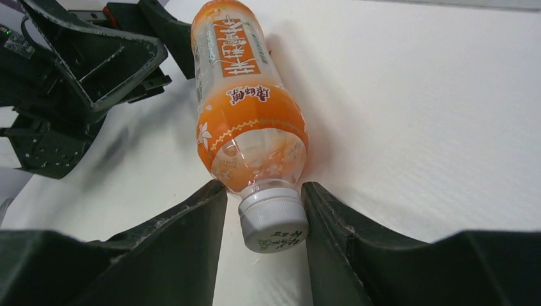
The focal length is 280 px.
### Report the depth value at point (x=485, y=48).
13.7 centimeters

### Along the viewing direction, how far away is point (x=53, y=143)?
31.6 centimeters

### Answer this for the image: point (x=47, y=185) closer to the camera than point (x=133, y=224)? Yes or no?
no

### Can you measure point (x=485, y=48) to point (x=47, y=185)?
70.6 centimeters

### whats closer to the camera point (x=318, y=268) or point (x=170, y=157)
point (x=318, y=268)

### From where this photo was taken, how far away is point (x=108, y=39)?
21.3 centimeters

